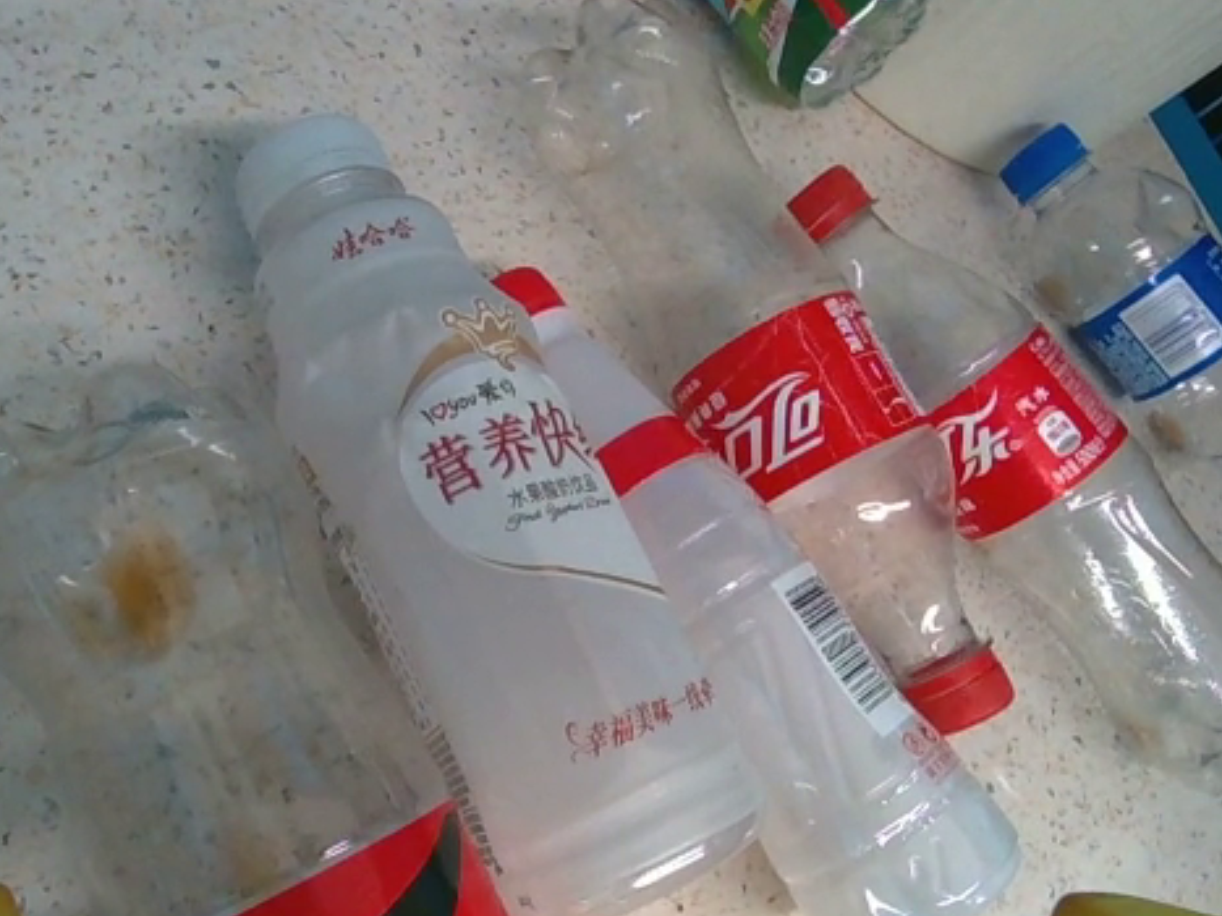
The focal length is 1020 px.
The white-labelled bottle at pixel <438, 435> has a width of 5.7 centimetres.
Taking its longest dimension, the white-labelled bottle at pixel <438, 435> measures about 19.7 centimetres.
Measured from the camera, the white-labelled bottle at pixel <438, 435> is 21.6 centimetres away.
